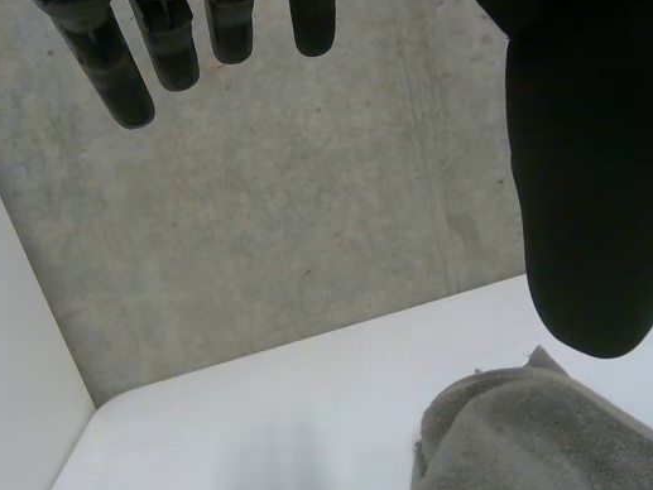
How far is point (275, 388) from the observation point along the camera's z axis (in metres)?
0.633

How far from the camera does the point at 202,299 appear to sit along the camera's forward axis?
2.370 feet

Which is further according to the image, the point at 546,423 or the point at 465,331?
the point at 465,331

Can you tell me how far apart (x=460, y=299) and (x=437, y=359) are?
16.6 cm

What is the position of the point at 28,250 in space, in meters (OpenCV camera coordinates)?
(-0.407, 0.008, 0.676)

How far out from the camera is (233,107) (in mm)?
659

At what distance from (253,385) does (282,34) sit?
0.461 meters

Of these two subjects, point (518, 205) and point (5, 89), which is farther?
point (518, 205)

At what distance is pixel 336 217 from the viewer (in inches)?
28.12

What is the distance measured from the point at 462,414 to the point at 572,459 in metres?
0.078

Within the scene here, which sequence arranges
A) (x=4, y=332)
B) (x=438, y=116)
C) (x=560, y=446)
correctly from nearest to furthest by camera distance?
(x=560, y=446), (x=4, y=332), (x=438, y=116)

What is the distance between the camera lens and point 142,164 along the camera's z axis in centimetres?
66.4

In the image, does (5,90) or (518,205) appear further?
(518,205)

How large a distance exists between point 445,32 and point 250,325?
1.629 feet

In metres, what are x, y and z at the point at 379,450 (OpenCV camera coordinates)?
(0.051, 0.197, 0.474)

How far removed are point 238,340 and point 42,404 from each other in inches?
10.30

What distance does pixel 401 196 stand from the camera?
71.7cm

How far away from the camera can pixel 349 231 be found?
2.367 ft

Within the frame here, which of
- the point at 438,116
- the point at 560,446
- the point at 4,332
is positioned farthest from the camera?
the point at 438,116

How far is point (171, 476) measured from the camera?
52.1 cm

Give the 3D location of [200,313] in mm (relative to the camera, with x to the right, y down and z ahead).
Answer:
(-184, 101, 727)

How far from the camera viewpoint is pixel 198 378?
718 millimetres

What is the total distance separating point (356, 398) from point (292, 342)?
0.677 feet
